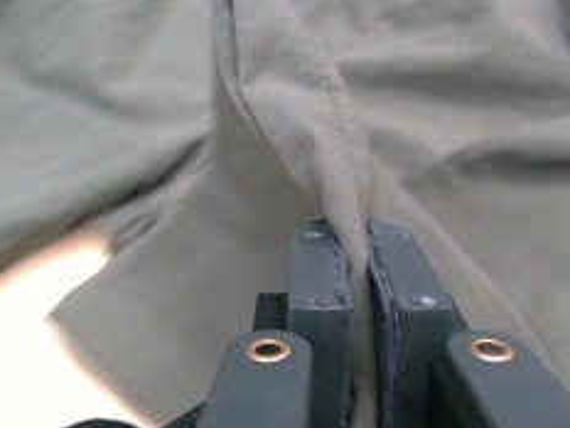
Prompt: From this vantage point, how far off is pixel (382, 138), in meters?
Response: 0.242 m

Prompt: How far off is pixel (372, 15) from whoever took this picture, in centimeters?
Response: 29.4 cm

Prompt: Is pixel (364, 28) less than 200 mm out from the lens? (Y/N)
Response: N

